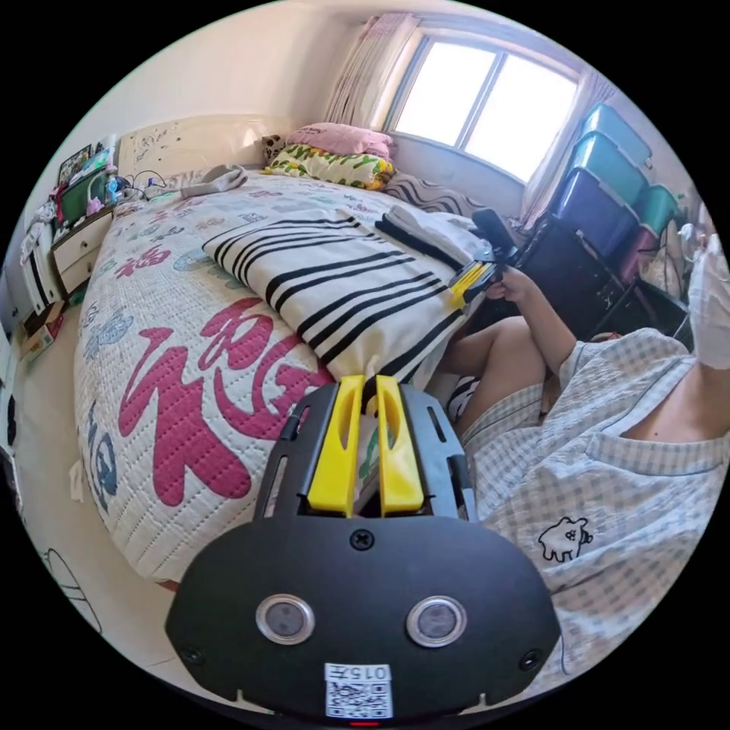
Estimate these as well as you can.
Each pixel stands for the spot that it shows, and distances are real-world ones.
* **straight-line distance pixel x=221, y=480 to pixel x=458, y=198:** 162 centimeters
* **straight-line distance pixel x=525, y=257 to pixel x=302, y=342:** 116 centimeters
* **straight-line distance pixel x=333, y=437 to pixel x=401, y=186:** 171 centimeters
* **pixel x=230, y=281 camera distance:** 22 centimeters
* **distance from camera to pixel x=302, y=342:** 18 centimeters
